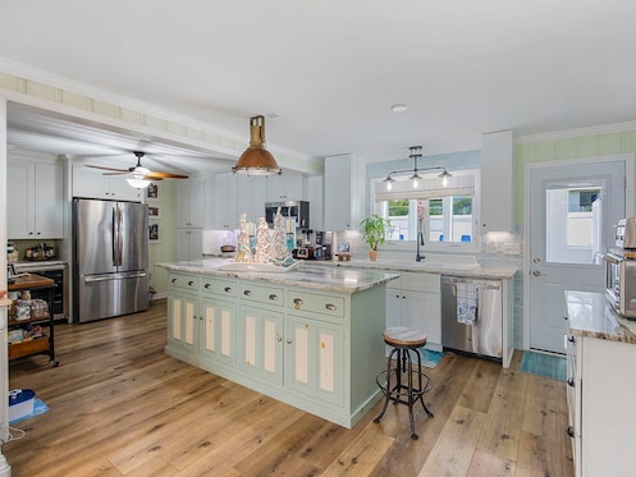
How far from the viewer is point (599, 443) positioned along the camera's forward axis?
150 centimetres

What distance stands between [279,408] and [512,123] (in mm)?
3433

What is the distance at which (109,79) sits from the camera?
8.66 feet

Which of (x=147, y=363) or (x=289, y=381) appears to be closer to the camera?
(x=289, y=381)

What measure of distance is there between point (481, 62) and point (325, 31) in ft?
3.46

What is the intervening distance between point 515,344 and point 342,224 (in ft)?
8.72

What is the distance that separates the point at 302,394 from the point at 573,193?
3.42 metres

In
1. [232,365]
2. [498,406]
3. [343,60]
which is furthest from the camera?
[232,365]

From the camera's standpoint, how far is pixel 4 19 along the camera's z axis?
1.95 metres

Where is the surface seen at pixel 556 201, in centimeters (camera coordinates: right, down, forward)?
(265, -41, 351)

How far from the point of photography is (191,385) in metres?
3.17

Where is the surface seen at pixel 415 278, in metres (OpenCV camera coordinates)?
(1.15, 0.46, 3.86)

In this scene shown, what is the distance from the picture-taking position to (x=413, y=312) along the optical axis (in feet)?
12.8

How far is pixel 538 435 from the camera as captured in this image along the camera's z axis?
220cm

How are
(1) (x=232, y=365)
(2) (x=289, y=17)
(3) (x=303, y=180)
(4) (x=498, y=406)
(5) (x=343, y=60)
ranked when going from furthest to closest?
(3) (x=303, y=180) → (1) (x=232, y=365) → (4) (x=498, y=406) → (5) (x=343, y=60) → (2) (x=289, y=17)

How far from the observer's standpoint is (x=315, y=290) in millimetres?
2576

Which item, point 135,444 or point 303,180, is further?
point 303,180

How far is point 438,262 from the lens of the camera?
4185mm

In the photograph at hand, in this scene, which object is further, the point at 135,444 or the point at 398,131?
the point at 398,131

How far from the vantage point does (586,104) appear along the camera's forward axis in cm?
270

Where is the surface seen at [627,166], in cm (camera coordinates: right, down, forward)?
(312, -72, 310)

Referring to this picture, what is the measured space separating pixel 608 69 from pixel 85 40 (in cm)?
333

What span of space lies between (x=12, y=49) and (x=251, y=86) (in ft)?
4.64
